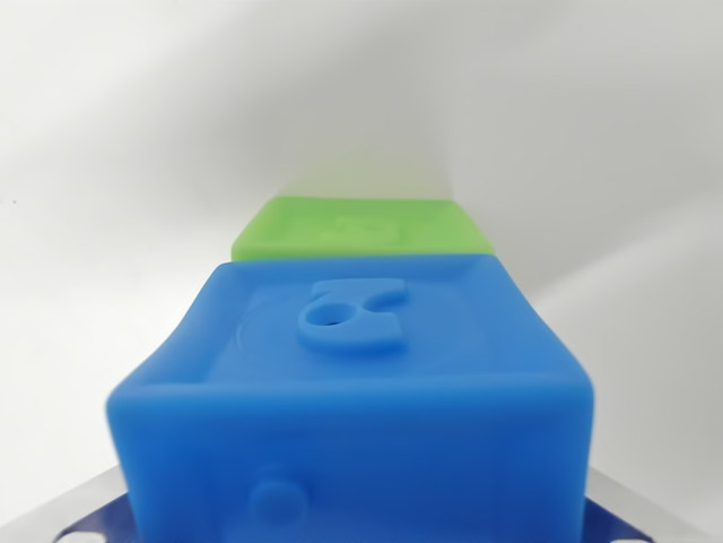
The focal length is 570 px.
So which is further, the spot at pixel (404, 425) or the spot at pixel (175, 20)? The spot at pixel (175, 20)
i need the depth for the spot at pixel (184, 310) About 17.8 cm
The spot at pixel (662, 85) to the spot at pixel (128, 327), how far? About 17.1 cm
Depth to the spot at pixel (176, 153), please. About 16.4 cm
